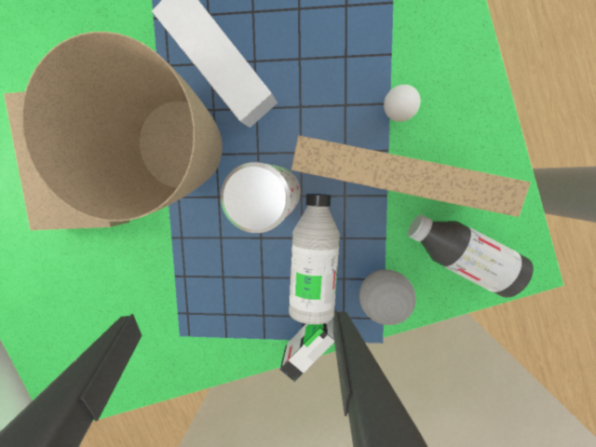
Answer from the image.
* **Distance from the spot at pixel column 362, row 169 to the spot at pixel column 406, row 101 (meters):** 0.113
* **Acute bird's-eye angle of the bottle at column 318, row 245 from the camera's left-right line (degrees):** 87
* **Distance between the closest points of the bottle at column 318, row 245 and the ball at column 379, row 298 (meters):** 0.030
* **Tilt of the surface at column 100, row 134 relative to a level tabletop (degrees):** 79
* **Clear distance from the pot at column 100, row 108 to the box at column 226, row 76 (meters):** 0.020
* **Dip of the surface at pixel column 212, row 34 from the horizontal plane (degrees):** 0
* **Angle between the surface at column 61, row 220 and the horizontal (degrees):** 0
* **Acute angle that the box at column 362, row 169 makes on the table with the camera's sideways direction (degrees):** 12
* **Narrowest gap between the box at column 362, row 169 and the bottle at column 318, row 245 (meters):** 0.020
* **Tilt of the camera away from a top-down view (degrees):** 10
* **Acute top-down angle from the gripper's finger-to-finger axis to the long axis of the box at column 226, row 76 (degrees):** 52
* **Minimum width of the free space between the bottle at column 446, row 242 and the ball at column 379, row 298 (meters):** 0.037
